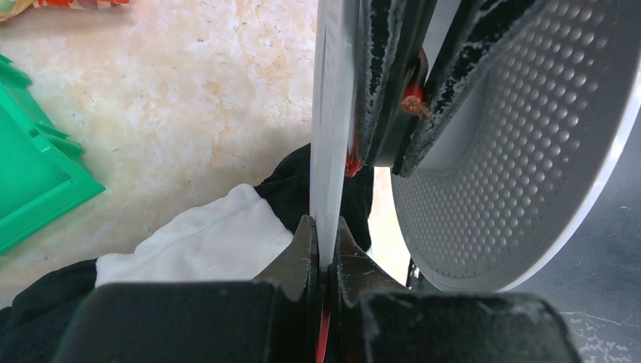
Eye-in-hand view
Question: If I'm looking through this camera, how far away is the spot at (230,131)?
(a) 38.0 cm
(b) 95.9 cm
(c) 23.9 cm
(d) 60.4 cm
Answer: (a)

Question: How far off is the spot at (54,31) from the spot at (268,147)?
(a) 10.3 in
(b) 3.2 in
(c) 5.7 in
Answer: (a)

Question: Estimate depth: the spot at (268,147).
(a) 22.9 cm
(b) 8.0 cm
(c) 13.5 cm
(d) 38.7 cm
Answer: (d)

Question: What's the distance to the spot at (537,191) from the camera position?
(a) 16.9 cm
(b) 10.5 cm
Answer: (b)

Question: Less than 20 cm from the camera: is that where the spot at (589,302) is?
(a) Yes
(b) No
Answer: (b)

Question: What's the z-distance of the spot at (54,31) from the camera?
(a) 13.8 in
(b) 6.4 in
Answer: (a)

